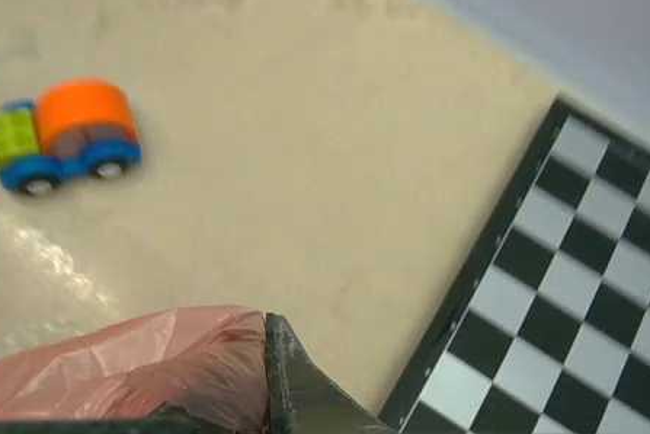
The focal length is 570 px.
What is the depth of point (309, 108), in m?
0.441
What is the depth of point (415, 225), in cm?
41.7
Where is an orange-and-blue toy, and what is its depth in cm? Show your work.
Position in the image: (57, 139)
Edge pixels: (50, 90), (70, 178)
Apparent span = sqrt((70 - 50)**2 + (178 - 90)**2) = 90 px
Physical span ~ 5.9 cm
Depth = focal length * physical span / apparent span = 570 * 5.9 / 90 = 37.4 cm
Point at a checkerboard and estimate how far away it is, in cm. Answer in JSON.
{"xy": [580, 322], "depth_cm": 38.2}
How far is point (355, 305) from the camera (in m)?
0.393
